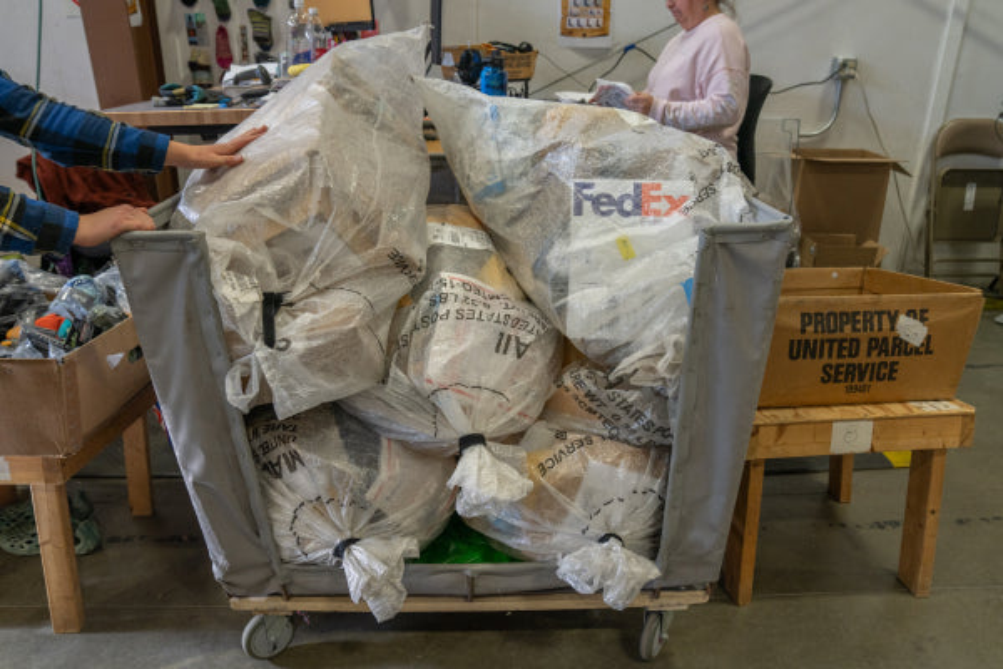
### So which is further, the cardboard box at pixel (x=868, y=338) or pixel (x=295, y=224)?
The cardboard box at pixel (x=868, y=338)

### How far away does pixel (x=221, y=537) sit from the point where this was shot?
Around 1.76m

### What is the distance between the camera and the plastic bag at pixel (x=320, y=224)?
Around 1.66m

